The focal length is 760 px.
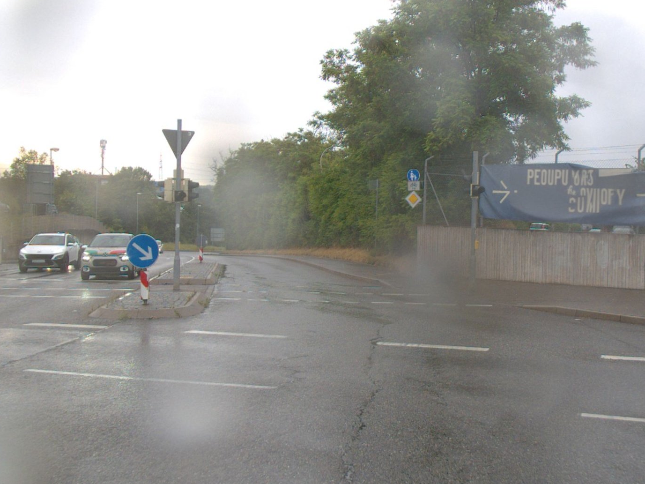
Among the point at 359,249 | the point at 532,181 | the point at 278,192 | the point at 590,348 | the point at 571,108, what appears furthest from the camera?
the point at 278,192

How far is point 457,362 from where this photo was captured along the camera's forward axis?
882 cm

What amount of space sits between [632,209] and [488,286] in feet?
13.1

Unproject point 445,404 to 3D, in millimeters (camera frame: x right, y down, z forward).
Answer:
(1102, 1393, 6783)

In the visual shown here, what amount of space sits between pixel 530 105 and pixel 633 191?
9104 millimetres

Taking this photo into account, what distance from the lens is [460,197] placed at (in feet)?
86.7

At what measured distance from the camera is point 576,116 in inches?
991

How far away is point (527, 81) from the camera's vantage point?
963 inches

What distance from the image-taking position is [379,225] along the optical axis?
1206 inches

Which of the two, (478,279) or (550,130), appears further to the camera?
(550,130)

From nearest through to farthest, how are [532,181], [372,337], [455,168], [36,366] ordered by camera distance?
1. [36,366]
2. [372,337]
3. [532,181]
4. [455,168]

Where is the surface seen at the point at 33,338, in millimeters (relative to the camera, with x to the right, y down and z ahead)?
(-4076, 1304, 10895)

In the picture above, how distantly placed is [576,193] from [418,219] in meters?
8.31

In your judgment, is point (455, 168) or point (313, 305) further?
point (455, 168)

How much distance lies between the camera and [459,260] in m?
22.7

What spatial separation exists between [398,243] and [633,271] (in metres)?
13.5

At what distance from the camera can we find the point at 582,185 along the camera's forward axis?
19296 mm

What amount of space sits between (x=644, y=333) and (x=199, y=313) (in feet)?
25.4

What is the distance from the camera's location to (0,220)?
52.3m

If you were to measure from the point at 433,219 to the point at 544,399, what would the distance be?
19102 mm

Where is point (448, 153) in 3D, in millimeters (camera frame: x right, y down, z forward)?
(4854, -3227, 28931)

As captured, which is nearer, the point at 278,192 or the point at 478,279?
the point at 478,279

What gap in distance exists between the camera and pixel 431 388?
7428 mm
